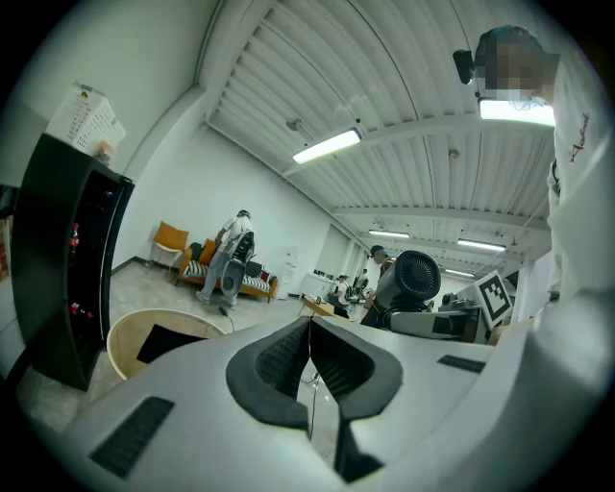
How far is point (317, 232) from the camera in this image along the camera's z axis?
4.30 meters

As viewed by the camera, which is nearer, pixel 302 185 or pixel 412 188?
pixel 412 188

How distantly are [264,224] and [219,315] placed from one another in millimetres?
2118

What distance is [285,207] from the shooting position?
349.9cm

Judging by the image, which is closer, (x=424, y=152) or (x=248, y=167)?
(x=424, y=152)

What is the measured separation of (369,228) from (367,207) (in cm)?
138.6

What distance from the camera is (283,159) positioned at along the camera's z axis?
2.93 meters

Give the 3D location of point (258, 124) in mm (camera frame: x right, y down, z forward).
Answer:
(-883, -2107, 2053)

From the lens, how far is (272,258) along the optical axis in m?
3.40

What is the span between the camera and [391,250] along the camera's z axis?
17.499 ft

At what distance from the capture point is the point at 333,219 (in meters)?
4.75

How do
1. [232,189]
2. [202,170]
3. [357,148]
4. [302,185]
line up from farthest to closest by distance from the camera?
[302,185]
[232,189]
[202,170]
[357,148]

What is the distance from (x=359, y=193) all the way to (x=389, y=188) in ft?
2.37

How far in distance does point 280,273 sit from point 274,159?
263.4 centimetres

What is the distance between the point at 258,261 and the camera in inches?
125.23

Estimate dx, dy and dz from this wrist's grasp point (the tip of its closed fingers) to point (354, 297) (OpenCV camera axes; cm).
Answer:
(123.1, 143.2, 364.2)

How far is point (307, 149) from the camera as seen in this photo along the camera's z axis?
190.2 centimetres

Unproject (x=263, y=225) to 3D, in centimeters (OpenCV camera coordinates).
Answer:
(-102.4, -41.4, 317.6)

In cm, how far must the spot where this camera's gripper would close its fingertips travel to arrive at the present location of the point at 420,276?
14.8

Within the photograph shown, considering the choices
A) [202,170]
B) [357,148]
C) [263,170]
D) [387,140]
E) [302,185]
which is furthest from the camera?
[302,185]

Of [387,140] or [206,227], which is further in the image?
[206,227]

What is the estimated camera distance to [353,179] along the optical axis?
2.81 metres

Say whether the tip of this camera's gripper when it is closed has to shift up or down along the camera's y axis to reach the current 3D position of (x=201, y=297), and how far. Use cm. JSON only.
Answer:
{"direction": "down", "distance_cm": 68.7}

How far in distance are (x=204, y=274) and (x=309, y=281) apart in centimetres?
282.3

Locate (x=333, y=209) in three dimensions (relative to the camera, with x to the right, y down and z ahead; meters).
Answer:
(0.761, -1.033, 4.328)

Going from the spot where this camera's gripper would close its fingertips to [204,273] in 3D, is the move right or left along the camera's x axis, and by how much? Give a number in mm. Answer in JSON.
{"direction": "left", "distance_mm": 1587}

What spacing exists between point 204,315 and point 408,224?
4.74 metres
